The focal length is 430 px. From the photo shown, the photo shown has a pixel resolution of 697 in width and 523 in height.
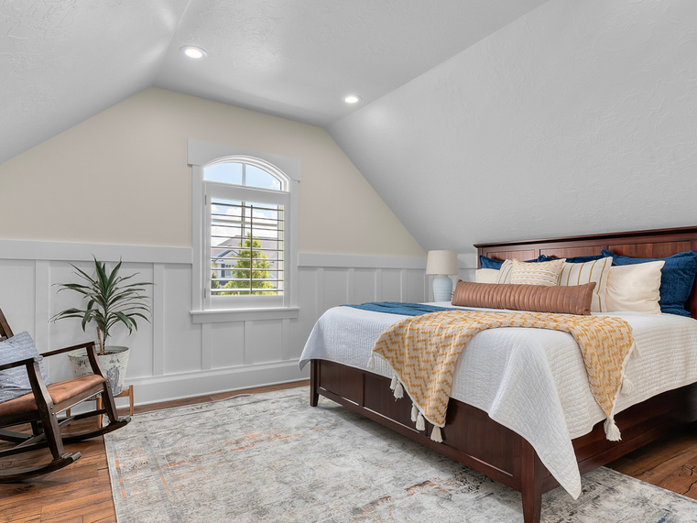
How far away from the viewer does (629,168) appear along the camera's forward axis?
2909 mm

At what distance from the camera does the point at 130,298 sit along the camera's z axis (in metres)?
3.26

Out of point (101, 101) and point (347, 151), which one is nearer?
point (101, 101)

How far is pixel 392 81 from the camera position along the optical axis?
130 inches

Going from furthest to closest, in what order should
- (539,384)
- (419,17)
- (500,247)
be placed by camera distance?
(500,247) > (419,17) > (539,384)

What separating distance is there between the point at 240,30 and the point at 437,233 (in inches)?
111

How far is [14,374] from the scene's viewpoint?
82.6 inches

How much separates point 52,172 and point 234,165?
1.37 m

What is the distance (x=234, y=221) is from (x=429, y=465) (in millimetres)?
2506

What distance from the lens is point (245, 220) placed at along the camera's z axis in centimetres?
380

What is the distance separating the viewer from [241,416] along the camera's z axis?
2.97 meters

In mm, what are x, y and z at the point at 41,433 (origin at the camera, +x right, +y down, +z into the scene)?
(-1792, 1006, 2451)

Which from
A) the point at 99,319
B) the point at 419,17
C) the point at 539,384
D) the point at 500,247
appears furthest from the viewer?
the point at 500,247

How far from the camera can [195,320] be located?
352 centimetres

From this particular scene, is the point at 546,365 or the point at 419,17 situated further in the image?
the point at 419,17

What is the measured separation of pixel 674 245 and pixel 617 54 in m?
1.43

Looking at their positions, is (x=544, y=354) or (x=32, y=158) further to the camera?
(x=32, y=158)

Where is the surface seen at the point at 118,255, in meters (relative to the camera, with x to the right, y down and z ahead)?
(-1.73, -0.05, 3.21)

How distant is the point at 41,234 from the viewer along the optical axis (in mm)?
2970

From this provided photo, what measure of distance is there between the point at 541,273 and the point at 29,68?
3367 millimetres

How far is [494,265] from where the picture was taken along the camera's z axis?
13.3 feet

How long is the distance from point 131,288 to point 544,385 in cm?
288

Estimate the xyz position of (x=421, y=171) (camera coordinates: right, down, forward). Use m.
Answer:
(0.68, -0.83, 4.04)
